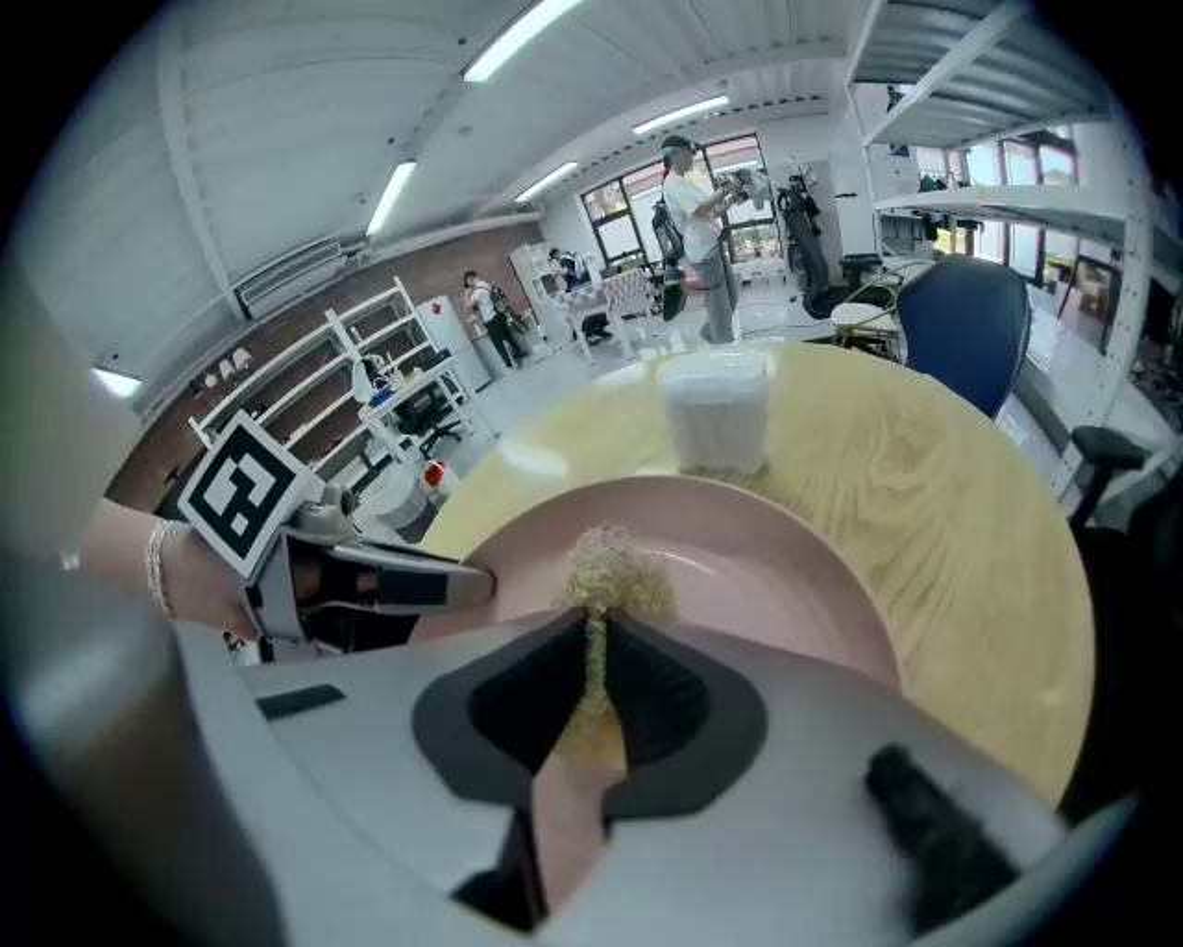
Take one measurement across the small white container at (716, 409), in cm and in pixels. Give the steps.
Actual size ≈ 6.3 cm
Opposite edges: (668, 410), (766, 410)
Apparent size = 766 − 668 = 98 px
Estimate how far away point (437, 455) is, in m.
2.697
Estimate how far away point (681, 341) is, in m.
2.772
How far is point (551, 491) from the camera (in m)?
0.262
